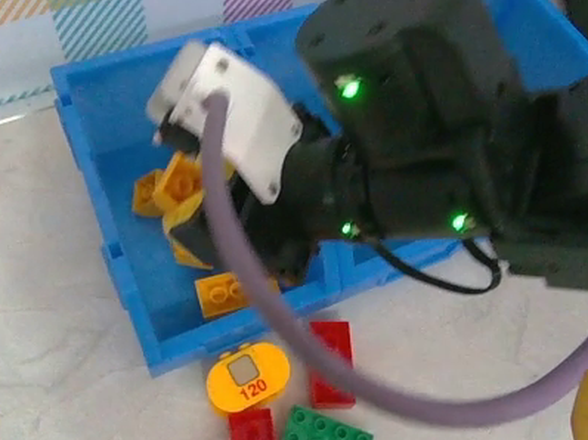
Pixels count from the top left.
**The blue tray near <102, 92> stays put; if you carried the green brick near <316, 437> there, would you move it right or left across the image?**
left

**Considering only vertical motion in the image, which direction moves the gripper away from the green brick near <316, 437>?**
up

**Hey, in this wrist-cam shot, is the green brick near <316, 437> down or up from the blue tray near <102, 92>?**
down

